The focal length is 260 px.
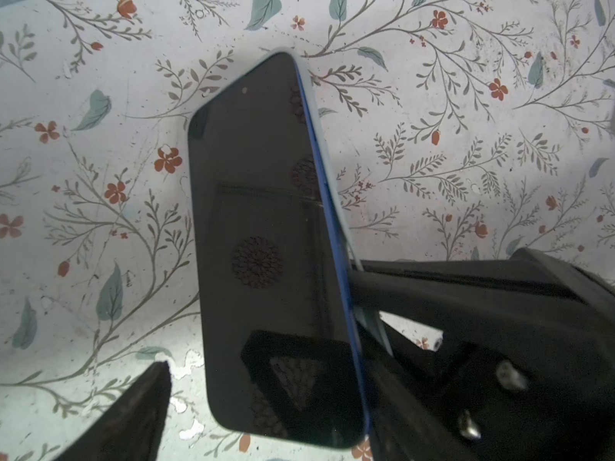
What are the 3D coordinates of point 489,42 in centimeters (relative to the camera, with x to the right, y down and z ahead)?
(15.4, -15.3, 25.3)

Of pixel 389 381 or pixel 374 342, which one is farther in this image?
pixel 374 342

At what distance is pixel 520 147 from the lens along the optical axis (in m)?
0.258

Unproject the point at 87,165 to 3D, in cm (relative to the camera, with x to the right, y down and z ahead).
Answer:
(-13.2, -3.6, 13.5)

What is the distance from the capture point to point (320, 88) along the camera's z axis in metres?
0.193

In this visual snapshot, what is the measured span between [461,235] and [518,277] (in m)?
0.139

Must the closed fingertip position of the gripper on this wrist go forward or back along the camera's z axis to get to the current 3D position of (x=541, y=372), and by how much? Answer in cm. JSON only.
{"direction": "back", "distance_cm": 1.7}

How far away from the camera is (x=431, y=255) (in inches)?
8.63

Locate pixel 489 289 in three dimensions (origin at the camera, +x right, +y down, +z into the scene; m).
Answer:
(0.058, 0.018, 0.095)

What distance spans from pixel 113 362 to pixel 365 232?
182 millimetres

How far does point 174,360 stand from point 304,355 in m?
0.103

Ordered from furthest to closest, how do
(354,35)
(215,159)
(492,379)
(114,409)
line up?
(354,35)
(215,159)
(492,379)
(114,409)

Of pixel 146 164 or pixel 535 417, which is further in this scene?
pixel 146 164

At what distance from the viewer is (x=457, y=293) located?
0.091 metres

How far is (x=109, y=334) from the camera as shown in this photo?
0.135m

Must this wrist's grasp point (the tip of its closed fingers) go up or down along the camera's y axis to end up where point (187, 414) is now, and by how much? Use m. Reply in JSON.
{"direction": "down", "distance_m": 0.055}

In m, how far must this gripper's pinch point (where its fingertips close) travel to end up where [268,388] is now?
0.006

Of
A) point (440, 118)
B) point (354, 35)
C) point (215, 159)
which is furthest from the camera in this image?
point (440, 118)

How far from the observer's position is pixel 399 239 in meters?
0.210

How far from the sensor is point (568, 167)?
0.277m

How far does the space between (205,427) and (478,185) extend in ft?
0.869

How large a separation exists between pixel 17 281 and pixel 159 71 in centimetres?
14.3

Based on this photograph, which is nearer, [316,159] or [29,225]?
[316,159]

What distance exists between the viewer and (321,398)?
0.090m

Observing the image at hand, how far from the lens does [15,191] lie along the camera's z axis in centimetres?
12.1

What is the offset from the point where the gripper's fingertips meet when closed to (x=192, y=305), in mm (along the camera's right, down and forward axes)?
(-56, -6, 60)

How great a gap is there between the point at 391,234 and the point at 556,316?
0.128 meters
